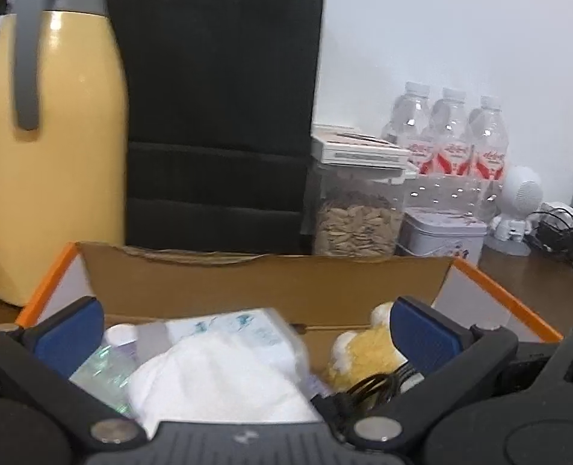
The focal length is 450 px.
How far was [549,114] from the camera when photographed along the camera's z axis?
0.65 meters

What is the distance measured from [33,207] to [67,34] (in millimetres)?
140

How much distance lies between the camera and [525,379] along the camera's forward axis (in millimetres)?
87

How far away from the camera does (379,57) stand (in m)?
0.58

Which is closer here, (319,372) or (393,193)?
(319,372)

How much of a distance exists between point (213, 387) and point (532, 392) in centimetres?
14.6

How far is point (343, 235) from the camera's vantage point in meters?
0.51

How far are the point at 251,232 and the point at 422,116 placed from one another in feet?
0.96

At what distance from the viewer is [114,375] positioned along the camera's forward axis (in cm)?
20.7

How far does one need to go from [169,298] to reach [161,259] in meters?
0.04

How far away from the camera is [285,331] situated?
234 mm

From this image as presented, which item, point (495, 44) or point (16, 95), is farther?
point (495, 44)

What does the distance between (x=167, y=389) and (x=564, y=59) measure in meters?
0.78

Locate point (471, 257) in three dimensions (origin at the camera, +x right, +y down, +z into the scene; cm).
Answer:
(23.9, 3.6, 54.7)

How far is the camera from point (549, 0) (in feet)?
1.91

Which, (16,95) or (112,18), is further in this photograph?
(112,18)

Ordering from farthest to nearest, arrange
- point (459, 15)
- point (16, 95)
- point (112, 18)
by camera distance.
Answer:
point (459, 15) > point (112, 18) > point (16, 95)

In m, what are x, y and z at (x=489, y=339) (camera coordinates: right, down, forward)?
(0.046, 0.025, 0.093)

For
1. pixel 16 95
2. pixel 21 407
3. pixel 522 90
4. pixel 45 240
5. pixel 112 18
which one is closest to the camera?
pixel 21 407

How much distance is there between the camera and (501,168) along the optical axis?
600 mm

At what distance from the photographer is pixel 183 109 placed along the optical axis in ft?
1.49

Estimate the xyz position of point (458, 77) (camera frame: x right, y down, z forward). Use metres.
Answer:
(0.260, -0.222, 0.604)

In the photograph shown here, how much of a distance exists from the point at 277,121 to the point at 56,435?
438mm
